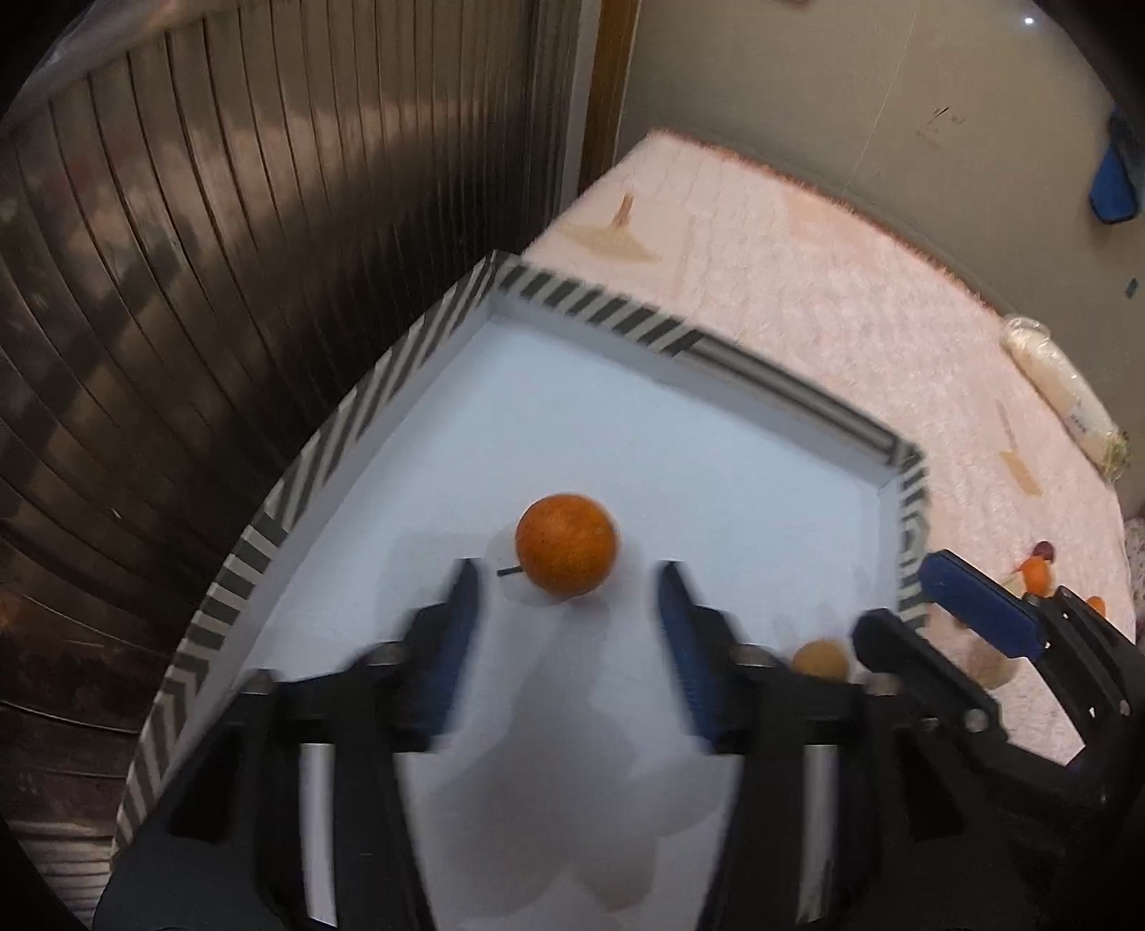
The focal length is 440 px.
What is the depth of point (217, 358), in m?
0.199
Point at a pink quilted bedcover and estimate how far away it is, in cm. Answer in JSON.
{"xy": [745, 253], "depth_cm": 28.7}
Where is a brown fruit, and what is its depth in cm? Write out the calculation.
Location: (566, 538)
Endpoints: (566, 494), (566, 596)
Span in pixels = 596 − 494 = 102 px
Real span ≈ 3.1 cm
Depth = focal length × real span ÷ span in pixels = 440 × 3.1 ÷ 102 = 13.4 cm
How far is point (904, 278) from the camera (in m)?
0.334
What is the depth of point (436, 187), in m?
0.335
